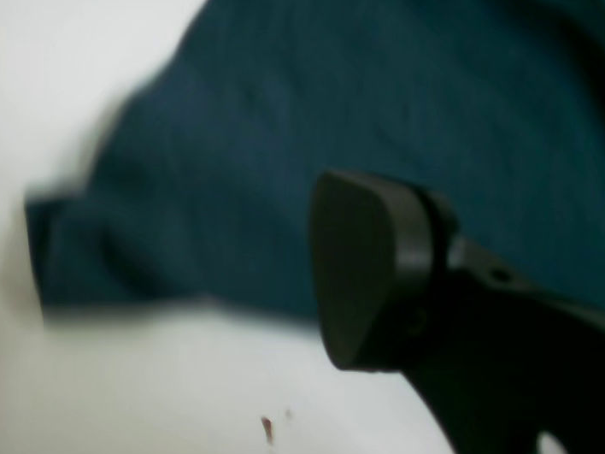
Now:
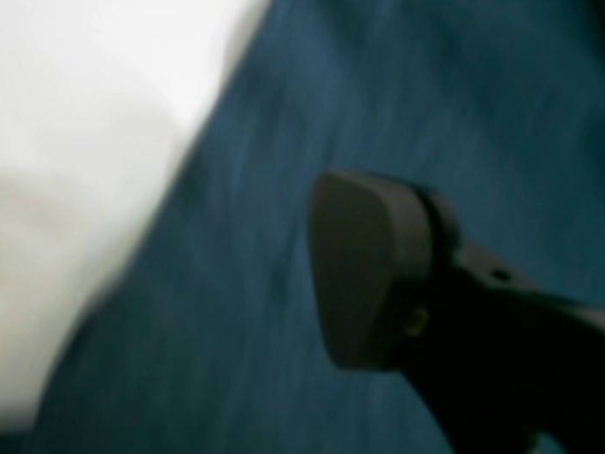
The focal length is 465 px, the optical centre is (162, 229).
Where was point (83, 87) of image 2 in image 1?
[46, 142]
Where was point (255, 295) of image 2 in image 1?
[189, 263]
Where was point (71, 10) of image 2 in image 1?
[32, 93]
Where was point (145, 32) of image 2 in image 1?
[84, 96]
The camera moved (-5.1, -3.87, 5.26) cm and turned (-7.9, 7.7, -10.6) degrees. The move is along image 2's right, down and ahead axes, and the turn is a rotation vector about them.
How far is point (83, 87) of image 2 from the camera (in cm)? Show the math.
Same point in image 1: (46, 142)
Lens distortion: small
With the camera's turn undone = (46, 142) rotated by (7.9, -7.7, 10.6) degrees = (-3, 40)
Shift in x = -3 - 83 = -86 px
Pixels from centre = -3 - 162 = -165 px
Depth = (focal length * move right - pixels from centre * move ahead) / shift = (465 * (-5.1) - (-165) * 5.26) / (-86) = (-2371.5 - (-867.9)) / (-86) = -1503.6 / (-86) = 17.5 cm
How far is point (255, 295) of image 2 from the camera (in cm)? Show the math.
Same point in image 1: (189, 263)
Lens distortion: small
With the camera's turn undone = (189, 263) rotated by (7.9, -7.7, 10.6) degrees = (126, 198)
Shift in x = 126 - 255 = -129 px
Pixels from centre = 126 - 162 = -36 px
Depth = (focal length * move right - pixels from centre * move ahead) / shift = (465 * (-5.1) - (-36) * 5.26) / (-129) = (-2371.5 - (-189.36)) / (-129) = -2182.14 / (-129) = 16.9 cm
